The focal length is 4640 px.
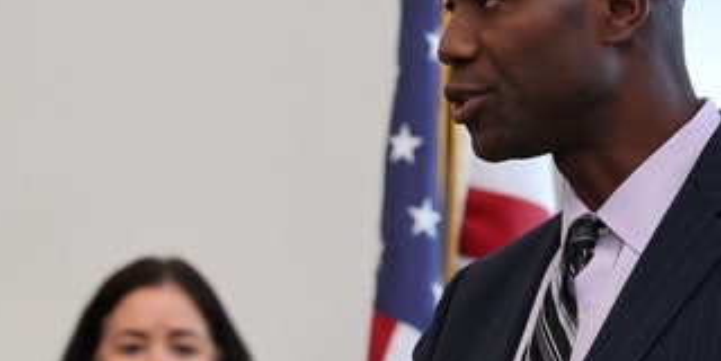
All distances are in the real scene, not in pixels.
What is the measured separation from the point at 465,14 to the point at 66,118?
22.8ft

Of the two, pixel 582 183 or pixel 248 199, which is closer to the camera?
pixel 582 183

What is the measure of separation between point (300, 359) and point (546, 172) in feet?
6.71

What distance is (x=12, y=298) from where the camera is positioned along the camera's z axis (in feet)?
38.7

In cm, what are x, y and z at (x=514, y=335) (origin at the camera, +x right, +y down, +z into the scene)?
(16, 16, 496)

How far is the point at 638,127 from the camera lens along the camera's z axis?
4802mm

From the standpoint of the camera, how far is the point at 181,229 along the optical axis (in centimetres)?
1150

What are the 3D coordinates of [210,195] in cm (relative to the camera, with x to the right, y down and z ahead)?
(-37, 4, 1147)

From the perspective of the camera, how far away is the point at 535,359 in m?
4.80

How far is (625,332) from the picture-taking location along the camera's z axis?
4.56 meters

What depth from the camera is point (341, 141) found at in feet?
37.0

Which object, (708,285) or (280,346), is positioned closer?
(708,285)

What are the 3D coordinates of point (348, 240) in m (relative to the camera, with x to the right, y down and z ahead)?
(-0.03, 0.14, 11.25)

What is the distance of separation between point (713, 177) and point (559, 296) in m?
0.23

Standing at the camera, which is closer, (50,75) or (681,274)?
(681,274)

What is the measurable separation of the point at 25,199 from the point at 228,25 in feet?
2.43

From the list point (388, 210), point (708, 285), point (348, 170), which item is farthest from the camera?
point (348, 170)

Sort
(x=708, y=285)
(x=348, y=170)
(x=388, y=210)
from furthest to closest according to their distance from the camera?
(x=348, y=170) → (x=388, y=210) → (x=708, y=285)

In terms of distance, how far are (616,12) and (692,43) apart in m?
4.51

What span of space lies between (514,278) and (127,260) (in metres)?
6.53

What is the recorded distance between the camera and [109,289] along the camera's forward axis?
31.3ft

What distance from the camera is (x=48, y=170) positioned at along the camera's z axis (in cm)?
1174

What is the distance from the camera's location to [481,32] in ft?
15.6
